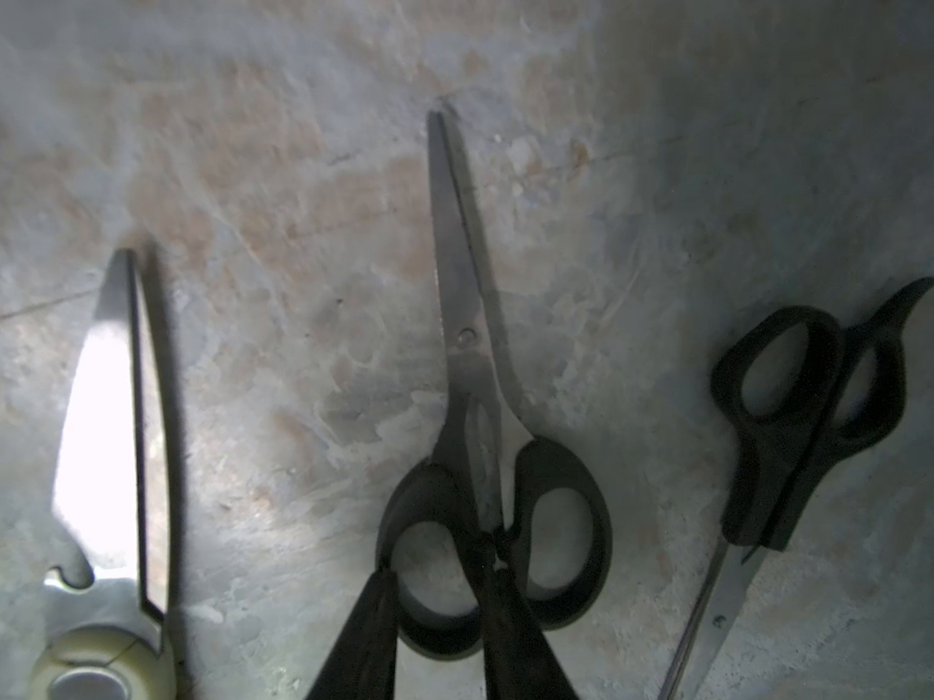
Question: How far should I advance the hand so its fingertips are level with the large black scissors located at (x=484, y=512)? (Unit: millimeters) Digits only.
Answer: 12

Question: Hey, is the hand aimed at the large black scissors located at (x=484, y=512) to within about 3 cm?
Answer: yes

